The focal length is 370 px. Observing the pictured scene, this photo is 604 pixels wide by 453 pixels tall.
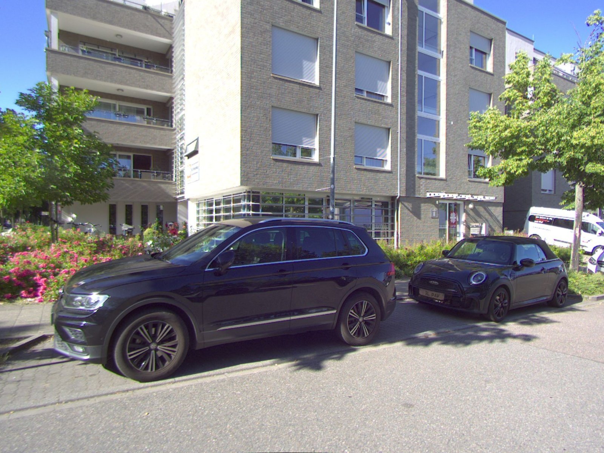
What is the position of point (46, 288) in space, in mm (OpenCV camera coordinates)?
(-4729, 1112, 6744)

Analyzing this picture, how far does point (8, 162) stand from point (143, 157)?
17.7 m

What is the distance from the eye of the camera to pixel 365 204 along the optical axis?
55.6 feet

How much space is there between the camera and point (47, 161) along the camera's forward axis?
9.35m

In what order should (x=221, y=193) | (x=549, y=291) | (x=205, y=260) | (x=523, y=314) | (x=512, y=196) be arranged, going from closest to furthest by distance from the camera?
(x=205, y=260)
(x=523, y=314)
(x=549, y=291)
(x=221, y=193)
(x=512, y=196)

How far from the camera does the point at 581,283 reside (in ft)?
31.4

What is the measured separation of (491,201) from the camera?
21000 mm

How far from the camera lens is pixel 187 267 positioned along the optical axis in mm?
3900

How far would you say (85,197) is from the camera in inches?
383

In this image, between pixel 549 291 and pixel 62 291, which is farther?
pixel 549 291

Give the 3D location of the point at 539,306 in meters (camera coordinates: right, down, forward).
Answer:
(4.97, 1.61, 7.90)

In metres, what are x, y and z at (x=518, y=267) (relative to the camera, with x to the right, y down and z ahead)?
(4.09, 0.74, 7.14)

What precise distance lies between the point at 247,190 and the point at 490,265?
8735 mm

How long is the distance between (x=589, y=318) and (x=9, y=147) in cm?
1294

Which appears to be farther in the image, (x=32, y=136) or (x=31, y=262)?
(x=32, y=136)

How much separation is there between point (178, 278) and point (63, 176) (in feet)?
24.6

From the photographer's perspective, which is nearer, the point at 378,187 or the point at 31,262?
the point at 31,262

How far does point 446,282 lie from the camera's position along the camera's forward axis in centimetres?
686

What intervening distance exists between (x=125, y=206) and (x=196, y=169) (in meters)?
7.77

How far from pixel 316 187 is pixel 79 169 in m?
8.04

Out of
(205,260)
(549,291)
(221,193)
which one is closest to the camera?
(205,260)

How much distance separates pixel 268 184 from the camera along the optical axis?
13.4 metres

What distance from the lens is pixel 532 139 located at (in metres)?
11.5
